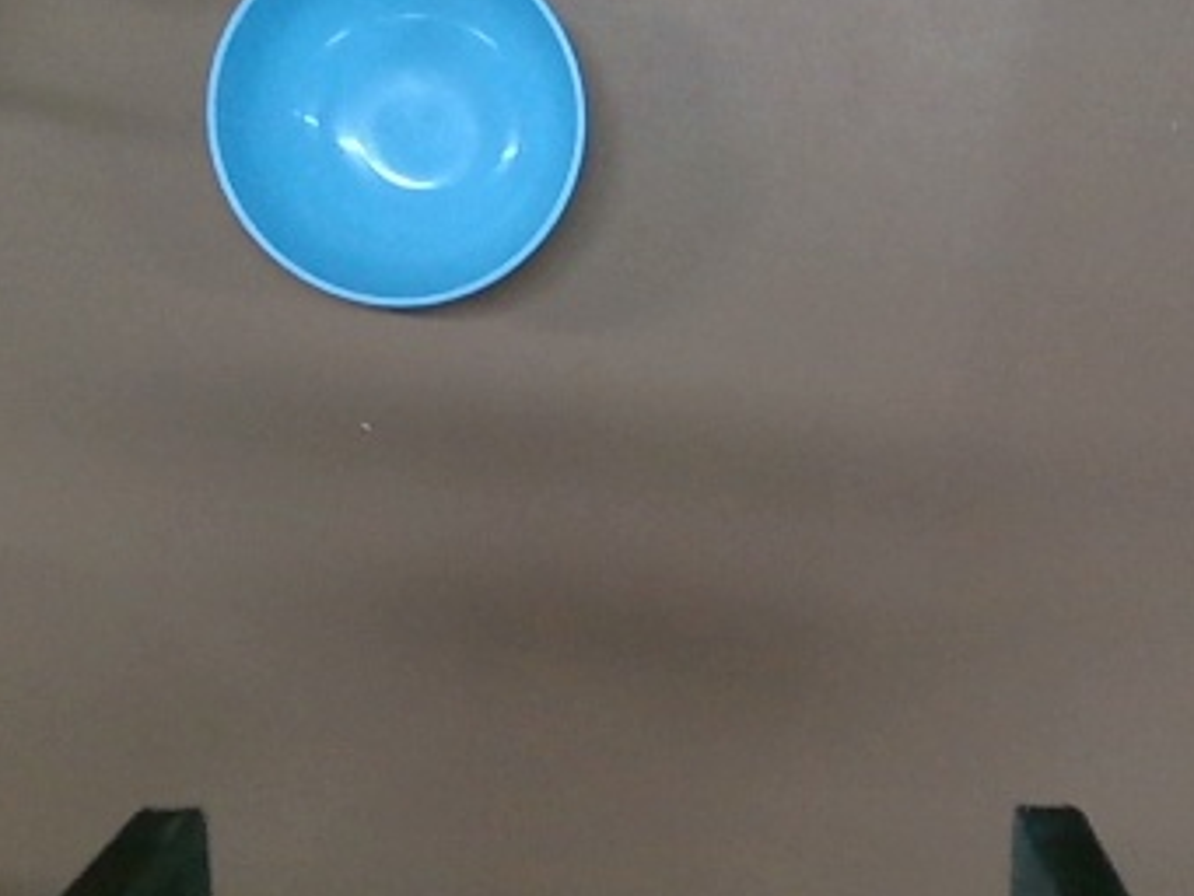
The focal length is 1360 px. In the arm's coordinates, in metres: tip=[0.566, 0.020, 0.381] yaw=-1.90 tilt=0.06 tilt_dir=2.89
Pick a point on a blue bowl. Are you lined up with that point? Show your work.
Blue bowl: pixel (397, 106)
Going straight down, the gripper lands at: (671, 334)
Offset right in the image ≈ -0.103 m
Offset up in the image ≈ 0.093 m
Image right, in the arm's axes = (cos(yaw), sin(yaw)) = (cos(-1.90), sin(-1.90)) = (-0.323, -0.946)
Image up, in the arm's axes = (-sin(yaw), cos(yaw)) = (0.946, -0.323)
Move = offset right * image right + offset up * image up = -0.103 * (-0.323, -0.946) + 0.093 * (0.946, -0.323) = (0.121, 0.067) m
New position = tip + move = (0.566, 0.020) + (0.121, 0.067) = (0.687, 0.087) m
Distance to move = sqrt(0.121^2 + 0.067^2) = 0.138 m
Lined up (within 0.02 m)? 0.138 >= 0.02, so no
